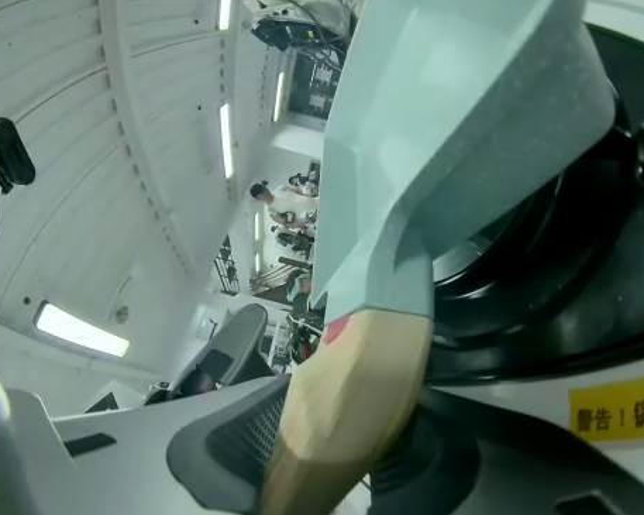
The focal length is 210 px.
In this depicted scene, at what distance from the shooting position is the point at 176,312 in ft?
11.337

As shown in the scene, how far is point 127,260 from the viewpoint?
2.096 m

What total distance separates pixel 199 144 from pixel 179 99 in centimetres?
89.8

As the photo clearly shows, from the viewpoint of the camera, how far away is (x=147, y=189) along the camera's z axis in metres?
2.145

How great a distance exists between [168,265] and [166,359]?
1.683m

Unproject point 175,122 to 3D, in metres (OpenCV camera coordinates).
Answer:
(-1.937, -1.821, 2.254)

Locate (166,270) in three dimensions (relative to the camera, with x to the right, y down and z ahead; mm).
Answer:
(-2527, 185, 3027)

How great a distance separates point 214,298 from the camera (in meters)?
3.777

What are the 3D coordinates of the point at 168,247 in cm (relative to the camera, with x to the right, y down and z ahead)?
(-243.0, -17.8, 295.7)

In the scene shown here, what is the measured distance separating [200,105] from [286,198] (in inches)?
84.15

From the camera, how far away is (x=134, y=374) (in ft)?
7.033

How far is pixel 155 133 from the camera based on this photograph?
6.533 ft

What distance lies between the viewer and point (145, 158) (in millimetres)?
1783

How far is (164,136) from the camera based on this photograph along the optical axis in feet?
7.074

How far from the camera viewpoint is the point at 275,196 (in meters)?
2.611
